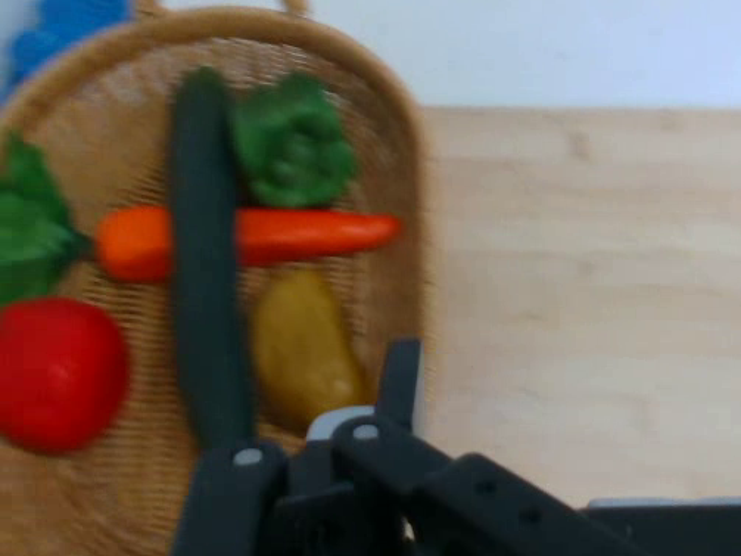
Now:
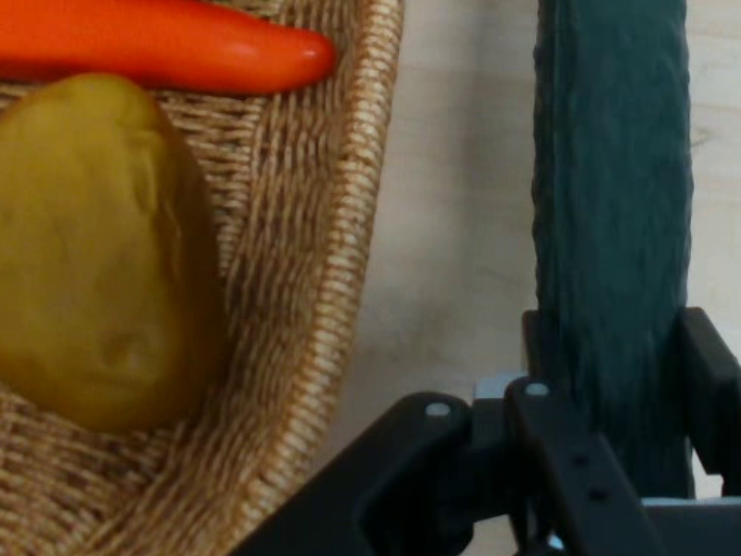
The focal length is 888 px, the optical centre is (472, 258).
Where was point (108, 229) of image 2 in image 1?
[321, 333]
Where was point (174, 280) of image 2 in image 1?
[350, 355]
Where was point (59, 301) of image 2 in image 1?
[304, 367]
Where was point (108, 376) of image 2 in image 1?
[327, 399]
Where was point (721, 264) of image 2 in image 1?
[609, 329]
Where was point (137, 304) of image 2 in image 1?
[337, 365]
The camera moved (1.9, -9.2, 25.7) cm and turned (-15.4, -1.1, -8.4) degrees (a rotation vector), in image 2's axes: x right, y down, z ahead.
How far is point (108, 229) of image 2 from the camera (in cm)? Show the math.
Match in image 1: (321, 333)
Lens distortion: small
With the camera's turn undone = (321, 333) rotated by (15.4, 1.1, 8.4) degrees = (344, 71)
Parallax in x = 344 − 108 = 236 px
Pixels from centre = 344 − 472 = -128 px
Depth = (focal length × move right − pixels from centre × move ahead) / parallax = (888 × 1.9 − (-128) × 25.7) / 236 = (1687.2 − (-3289.6)) / 236 = 4976.8 / 236 = 21.1 cm
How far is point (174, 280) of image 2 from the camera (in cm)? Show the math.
Match in image 1: (350, 355)
Lens distortion: small
With the camera's turn undone = (350, 355) rotated by (15.4, 1.1, 8.4) degrees = (371, 98)
Parallax in x = 371 − 174 = 197 px
Pixels from centre = 371 − 472 = -101 px
Depth = (focal length × move right − pixels from centre × move ahead) / parallax = (888 × 1.9 − (-101) × 25.7) / 197 = (1687.2 − (-2595.7)) / 197 = 4282.9 / 197 = 21.7 cm
